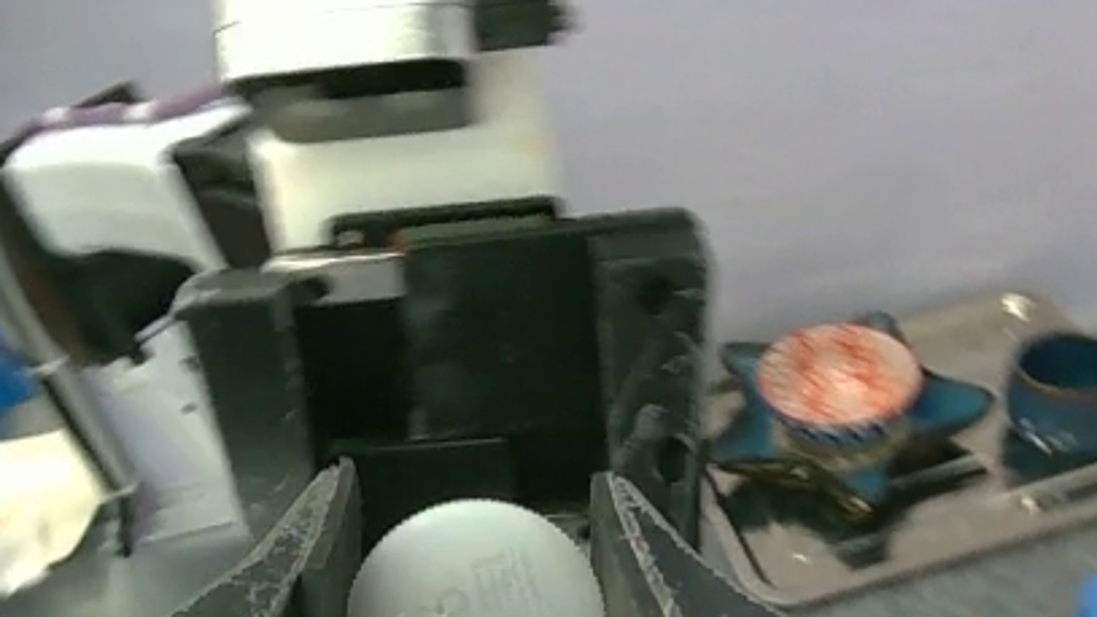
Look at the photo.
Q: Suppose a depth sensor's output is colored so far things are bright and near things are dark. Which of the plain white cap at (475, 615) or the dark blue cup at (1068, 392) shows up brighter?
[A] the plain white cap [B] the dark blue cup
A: [B]
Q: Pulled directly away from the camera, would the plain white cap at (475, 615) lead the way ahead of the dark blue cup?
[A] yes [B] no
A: [B]
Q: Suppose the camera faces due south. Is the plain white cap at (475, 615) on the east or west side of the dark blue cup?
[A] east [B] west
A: [A]
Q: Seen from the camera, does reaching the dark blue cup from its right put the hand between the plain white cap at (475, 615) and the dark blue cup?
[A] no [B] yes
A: [A]
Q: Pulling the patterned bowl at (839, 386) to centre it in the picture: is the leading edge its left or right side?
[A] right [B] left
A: [B]
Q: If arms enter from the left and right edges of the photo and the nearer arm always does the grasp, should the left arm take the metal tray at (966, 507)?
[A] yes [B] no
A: [B]
